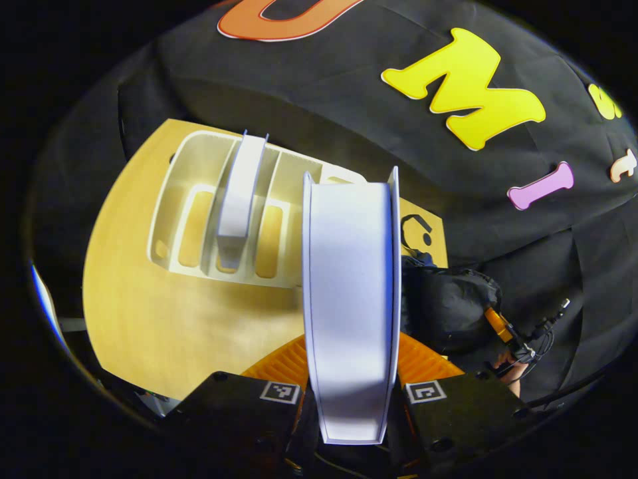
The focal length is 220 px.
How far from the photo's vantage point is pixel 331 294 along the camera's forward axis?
9.5 centimetres

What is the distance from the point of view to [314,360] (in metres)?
0.09

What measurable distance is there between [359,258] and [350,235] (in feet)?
0.04

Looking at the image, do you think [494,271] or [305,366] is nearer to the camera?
[305,366]

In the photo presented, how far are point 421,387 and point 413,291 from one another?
51.2 centimetres

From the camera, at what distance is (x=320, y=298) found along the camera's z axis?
9.5 cm

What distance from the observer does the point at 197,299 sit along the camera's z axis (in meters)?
0.34

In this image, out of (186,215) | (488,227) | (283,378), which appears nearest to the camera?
(283,378)

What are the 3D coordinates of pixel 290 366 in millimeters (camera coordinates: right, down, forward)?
(-19, 78, 96)

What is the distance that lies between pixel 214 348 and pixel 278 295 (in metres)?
0.19

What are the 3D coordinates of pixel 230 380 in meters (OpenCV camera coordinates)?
(-0.045, 0.072, 0.069)

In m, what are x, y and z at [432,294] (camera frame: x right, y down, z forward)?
(0.281, 0.159, 0.456)

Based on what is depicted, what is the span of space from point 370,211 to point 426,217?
2.294ft

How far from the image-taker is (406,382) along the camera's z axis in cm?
7.2

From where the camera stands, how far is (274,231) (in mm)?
441

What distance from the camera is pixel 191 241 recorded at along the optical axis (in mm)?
359

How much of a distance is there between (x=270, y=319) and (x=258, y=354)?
0.09 m

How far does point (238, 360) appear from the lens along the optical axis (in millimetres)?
334

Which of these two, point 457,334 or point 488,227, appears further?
point 488,227

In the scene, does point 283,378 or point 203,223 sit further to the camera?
point 203,223

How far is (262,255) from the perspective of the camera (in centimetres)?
41.9

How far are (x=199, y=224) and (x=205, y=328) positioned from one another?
226 mm

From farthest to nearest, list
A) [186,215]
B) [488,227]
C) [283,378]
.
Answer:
[488,227] > [186,215] > [283,378]
